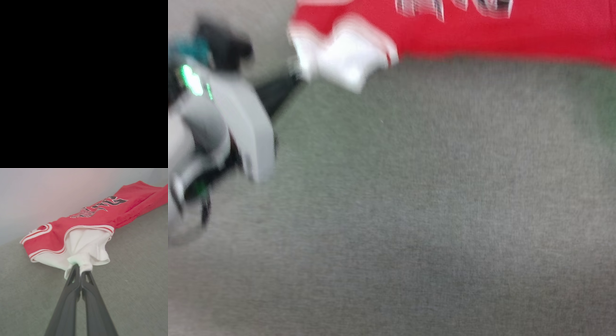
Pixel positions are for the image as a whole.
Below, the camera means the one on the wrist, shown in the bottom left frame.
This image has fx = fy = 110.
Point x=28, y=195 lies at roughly 11.6 inches from the camera.
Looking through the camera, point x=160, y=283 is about 7.7 inches away.
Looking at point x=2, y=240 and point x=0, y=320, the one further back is point x=2, y=240.
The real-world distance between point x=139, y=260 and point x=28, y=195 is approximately 12.2 inches.
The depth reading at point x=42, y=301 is 7.9 inches.
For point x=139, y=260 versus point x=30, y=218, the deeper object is point x=30, y=218.
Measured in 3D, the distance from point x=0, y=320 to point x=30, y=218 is 10.7 inches.
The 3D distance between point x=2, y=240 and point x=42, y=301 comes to 10.7 inches.
